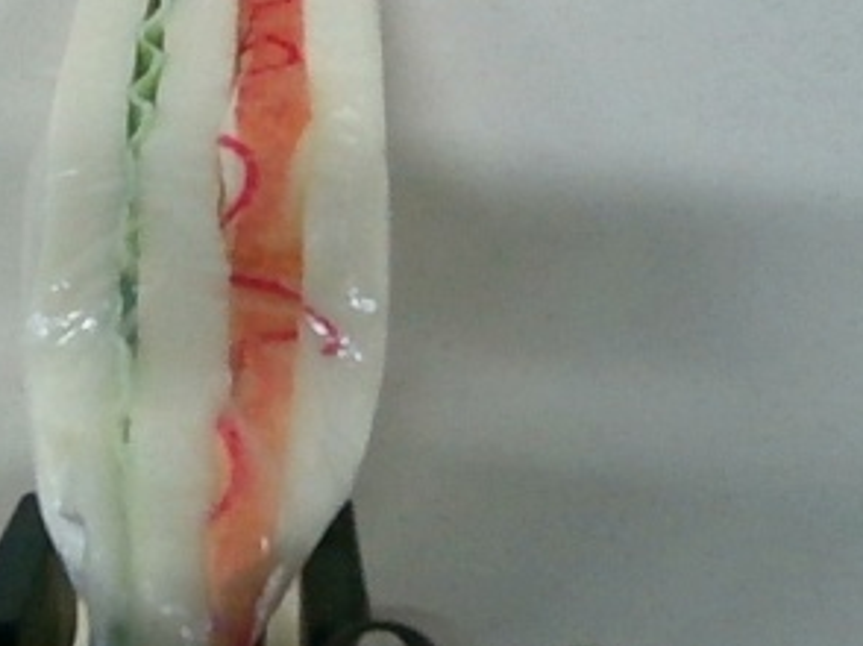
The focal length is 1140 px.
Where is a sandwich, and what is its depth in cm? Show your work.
Position in the image: (209, 262)
Edge pixels: (22, 380), (383, 380)
Apparent span = 383 - 22 = 361 px
Actual span: about 4.4 cm
Distance = focal length * actual span / apparent span = 1140 * 4.4 / 361 = 13.9 cm
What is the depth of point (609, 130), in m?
0.206
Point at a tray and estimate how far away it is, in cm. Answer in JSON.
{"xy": [794, 57], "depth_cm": 20.2}
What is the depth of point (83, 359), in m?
0.138
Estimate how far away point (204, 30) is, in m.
0.160
